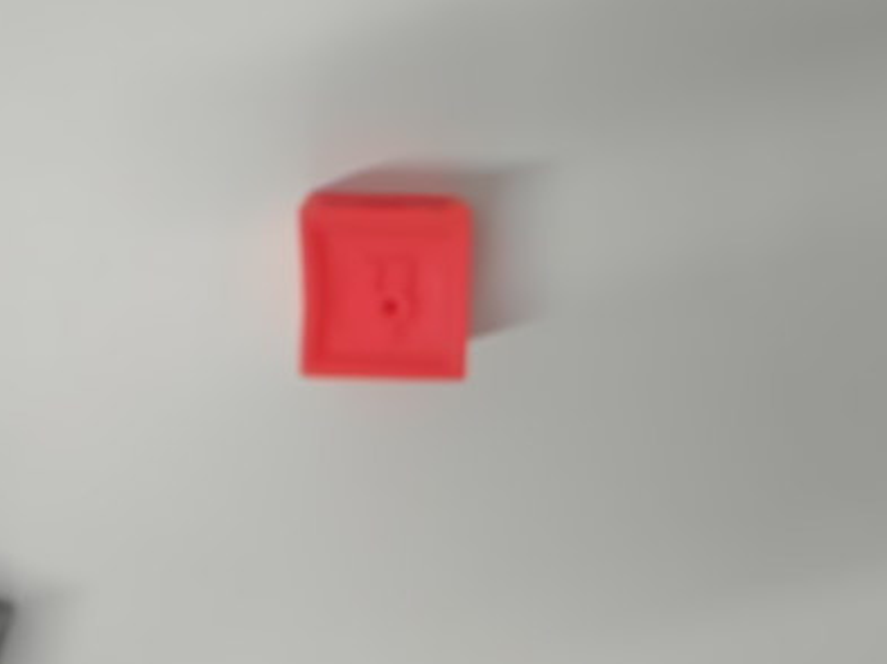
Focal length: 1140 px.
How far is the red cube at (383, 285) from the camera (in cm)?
35.7
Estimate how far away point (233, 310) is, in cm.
41.1
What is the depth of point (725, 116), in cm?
39.2
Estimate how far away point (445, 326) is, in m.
0.36
